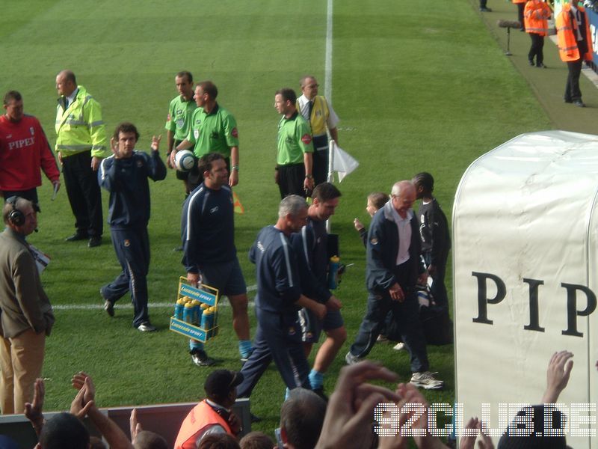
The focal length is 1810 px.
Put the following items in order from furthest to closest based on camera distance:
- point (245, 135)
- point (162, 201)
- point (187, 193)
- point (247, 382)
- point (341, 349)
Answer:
1. point (245, 135)
2. point (162, 201)
3. point (187, 193)
4. point (341, 349)
5. point (247, 382)

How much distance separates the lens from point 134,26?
53.8m

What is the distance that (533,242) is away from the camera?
38.9 feet

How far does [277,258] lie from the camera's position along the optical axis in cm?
1409

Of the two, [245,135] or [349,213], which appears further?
[245,135]

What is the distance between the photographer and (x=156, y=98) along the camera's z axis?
130 ft

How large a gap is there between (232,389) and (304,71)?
32509 millimetres

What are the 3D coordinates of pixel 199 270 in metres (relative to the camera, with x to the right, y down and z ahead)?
(-0.92, 0.42, 16.70)

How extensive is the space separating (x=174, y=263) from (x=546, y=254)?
11128 millimetres

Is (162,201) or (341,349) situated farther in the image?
(162,201)

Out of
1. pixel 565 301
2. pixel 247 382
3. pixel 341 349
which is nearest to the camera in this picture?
pixel 565 301

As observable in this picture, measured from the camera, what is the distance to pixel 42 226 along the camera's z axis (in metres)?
25.4

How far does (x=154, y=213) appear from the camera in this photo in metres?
26.3

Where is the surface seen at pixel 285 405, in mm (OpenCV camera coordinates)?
(-68, 893, 8937)

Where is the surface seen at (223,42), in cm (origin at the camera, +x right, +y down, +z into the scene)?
(-205, -498, 4962)

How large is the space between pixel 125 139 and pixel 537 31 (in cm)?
2523

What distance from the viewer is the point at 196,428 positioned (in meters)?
10.9

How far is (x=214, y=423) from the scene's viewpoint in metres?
10.9

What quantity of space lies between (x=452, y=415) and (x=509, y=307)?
92.7 inches

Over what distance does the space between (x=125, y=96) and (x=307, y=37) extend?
1150 cm

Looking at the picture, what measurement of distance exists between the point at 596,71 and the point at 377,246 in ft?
88.5

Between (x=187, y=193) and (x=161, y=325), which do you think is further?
(x=187, y=193)

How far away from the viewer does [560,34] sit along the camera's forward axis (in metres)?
36.5
